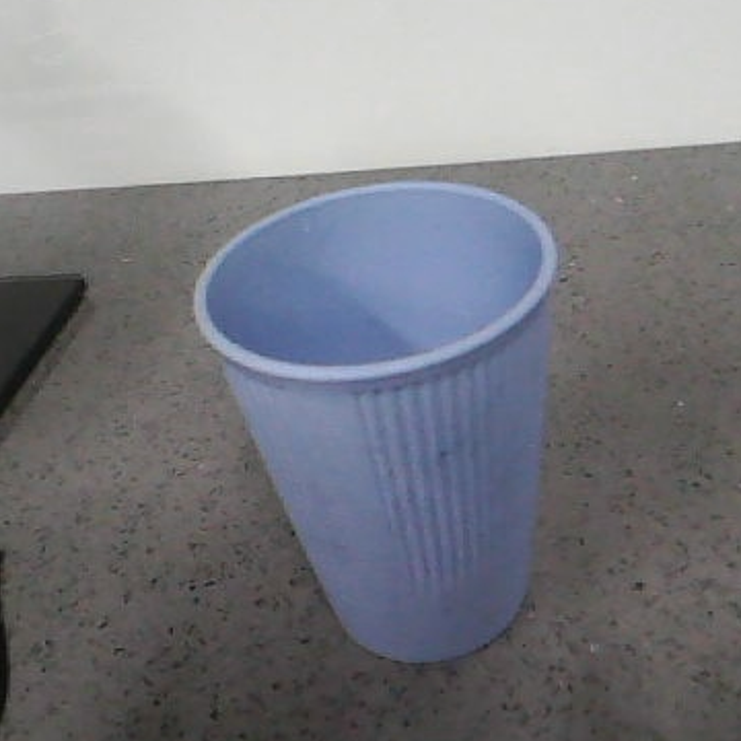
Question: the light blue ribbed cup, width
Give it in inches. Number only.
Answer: 2.7

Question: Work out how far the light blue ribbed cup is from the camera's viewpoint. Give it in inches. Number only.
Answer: 10.7

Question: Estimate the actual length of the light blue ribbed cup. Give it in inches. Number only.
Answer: 4.6

